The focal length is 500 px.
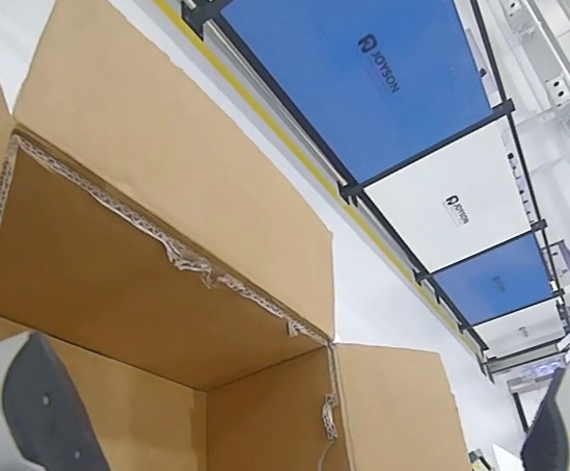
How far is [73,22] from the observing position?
0.30 m

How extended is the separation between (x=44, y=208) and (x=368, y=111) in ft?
9.35

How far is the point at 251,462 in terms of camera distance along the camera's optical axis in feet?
1.38

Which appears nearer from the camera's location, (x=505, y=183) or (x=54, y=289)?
(x=54, y=289)

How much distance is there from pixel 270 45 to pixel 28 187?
100.32 inches

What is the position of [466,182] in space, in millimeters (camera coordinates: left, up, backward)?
(-1221, 350, -3438)

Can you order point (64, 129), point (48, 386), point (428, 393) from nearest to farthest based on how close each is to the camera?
point (48, 386)
point (64, 129)
point (428, 393)

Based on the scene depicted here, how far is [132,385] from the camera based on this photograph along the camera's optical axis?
1.371 ft

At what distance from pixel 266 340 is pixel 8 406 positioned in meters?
0.34

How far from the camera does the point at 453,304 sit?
4.63 meters

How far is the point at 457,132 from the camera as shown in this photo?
3.11m

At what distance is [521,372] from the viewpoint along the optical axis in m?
5.51

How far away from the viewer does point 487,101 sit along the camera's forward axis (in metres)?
2.94

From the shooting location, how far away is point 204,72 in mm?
2421

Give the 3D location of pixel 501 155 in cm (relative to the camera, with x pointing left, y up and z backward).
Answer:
(-136.9, 50.0, -325.0)

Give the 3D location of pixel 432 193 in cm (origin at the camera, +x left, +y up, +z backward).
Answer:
(-102.0, 28.1, -353.3)

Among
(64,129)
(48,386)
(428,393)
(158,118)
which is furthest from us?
(428,393)

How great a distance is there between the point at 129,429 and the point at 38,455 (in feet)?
1.13

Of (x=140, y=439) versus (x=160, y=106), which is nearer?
(x=160, y=106)

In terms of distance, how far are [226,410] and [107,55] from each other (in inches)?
12.36

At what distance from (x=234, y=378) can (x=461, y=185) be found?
3.28 metres

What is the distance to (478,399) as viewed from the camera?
15.033 feet

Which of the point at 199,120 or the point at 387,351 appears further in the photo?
the point at 387,351
